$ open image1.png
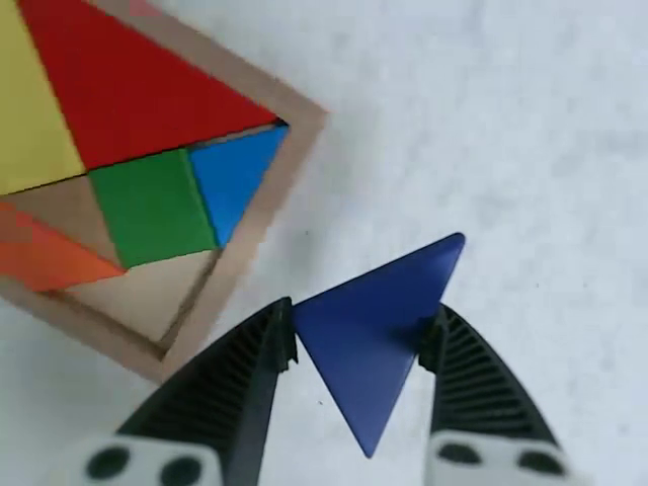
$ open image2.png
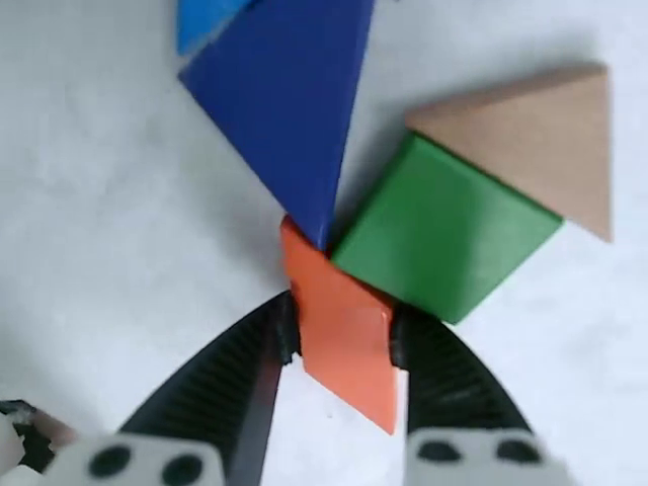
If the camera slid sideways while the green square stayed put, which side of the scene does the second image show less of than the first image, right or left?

Right

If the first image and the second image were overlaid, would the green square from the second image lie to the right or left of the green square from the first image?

Right

